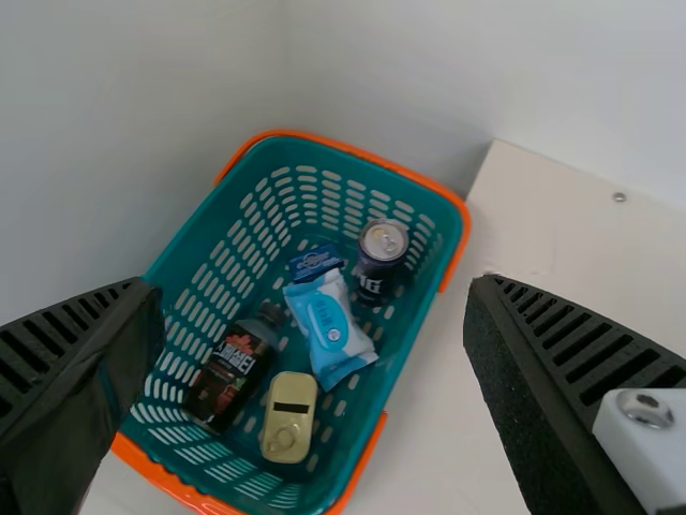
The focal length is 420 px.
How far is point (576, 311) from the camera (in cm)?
9.1
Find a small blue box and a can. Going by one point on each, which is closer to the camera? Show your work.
Small blue box: at (311, 263), depth ≈ 60.5 cm
Can: at (384, 240), depth ≈ 47.9 cm
Comparison: 47.9 < 60.5
Closer to the camera: can
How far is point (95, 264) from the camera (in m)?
0.489
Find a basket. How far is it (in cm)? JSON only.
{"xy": [296, 192], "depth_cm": 57.6}
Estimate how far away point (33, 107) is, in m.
0.350
